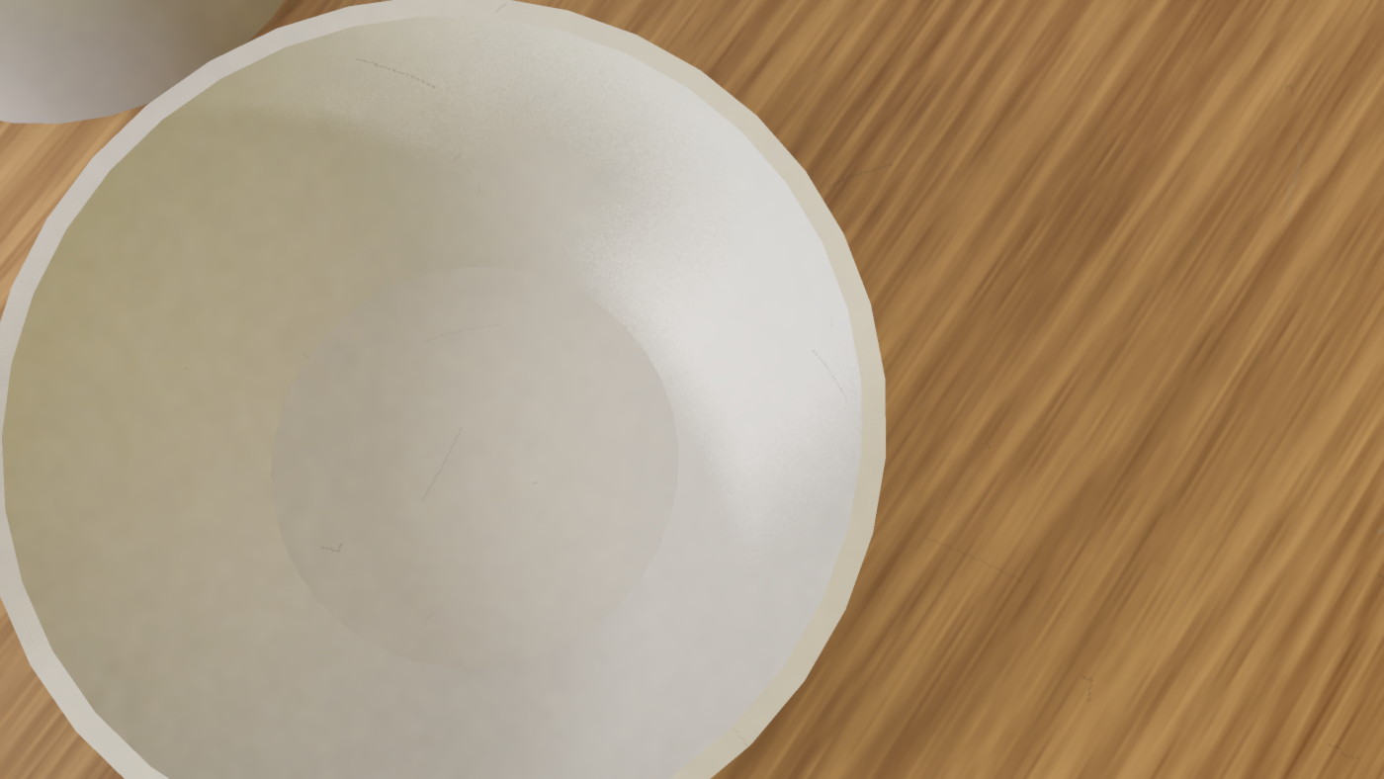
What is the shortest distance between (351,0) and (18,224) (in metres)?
0.064

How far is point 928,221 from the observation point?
0.229 m

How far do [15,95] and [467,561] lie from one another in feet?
0.328

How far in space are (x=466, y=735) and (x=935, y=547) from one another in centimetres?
7.4

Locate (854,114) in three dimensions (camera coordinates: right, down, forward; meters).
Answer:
(0.026, -0.044, 0.234)

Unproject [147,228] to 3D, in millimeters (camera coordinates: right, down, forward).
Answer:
(-74, -22, 199)

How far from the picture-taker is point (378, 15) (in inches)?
7.62

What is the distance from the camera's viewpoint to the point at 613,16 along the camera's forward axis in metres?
0.238

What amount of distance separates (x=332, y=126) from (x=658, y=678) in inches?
3.56

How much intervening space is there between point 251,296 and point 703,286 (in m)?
0.066

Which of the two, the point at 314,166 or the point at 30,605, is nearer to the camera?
the point at 30,605

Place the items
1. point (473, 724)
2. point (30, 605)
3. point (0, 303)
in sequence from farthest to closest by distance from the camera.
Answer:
point (0, 303) > point (473, 724) > point (30, 605)

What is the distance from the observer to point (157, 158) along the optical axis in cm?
19.4

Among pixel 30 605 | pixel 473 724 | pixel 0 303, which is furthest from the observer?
pixel 0 303

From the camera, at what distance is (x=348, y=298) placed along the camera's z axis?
0.221 metres

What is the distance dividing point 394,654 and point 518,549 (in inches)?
0.91

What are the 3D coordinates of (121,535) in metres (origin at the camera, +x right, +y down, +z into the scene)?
(-0.077, 0.020, 0.197)

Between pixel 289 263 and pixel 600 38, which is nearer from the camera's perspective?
pixel 600 38

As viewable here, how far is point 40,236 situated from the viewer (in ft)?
0.612

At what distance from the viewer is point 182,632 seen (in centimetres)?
19.7

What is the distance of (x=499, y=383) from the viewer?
0.719 ft

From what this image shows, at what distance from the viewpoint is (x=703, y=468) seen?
21.3 cm

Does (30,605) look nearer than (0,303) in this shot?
Yes
